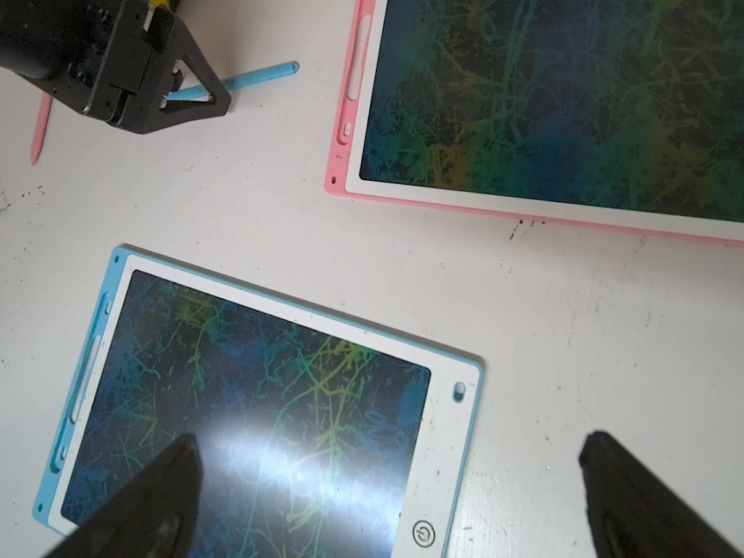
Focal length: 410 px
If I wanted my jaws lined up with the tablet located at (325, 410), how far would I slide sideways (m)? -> 0.037 meters to the left
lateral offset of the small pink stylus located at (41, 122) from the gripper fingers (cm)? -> 29.3 centimeters to the left
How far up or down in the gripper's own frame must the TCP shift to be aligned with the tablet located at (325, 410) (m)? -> 0.123 meters down
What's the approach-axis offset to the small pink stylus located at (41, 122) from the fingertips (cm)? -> around 28.8 centimeters
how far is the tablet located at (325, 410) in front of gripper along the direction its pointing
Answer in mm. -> around 121 millimeters
